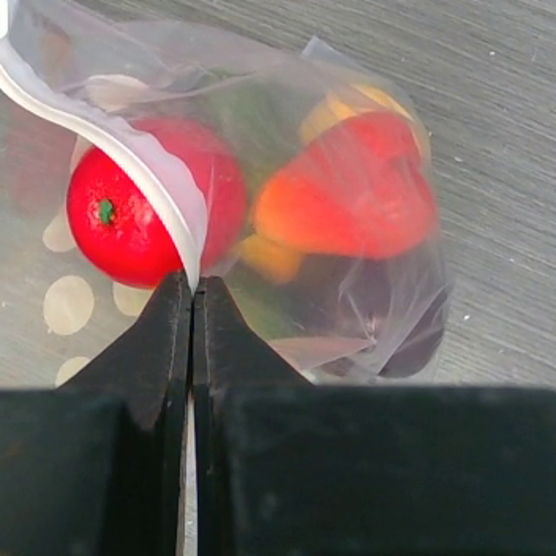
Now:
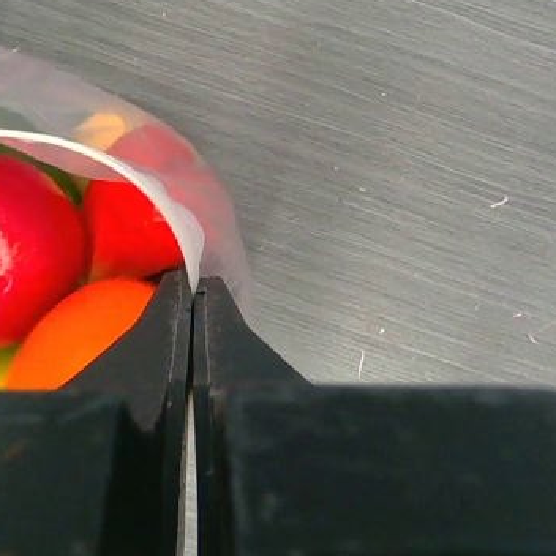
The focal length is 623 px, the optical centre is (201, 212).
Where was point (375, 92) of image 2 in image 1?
[482, 50]
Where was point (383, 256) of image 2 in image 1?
[475, 235]
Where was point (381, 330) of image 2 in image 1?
[465, 318]
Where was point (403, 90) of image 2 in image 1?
[516, 50]
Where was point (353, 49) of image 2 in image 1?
[461, 0]
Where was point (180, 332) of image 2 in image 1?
on the gripper
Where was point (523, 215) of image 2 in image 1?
out of view
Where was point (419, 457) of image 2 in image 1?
on the gripper
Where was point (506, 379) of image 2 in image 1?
out of view
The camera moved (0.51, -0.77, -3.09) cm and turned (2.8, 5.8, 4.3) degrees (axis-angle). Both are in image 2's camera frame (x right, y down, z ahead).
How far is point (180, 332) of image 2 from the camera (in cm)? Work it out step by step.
In image 1: it moves with the camera, so can't triangulate
Depth by eye ~ 10.5 cm
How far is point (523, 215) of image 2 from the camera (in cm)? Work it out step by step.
In image 1: out of view, so can't triangulate
Depth by eye ~ 39.7 cm
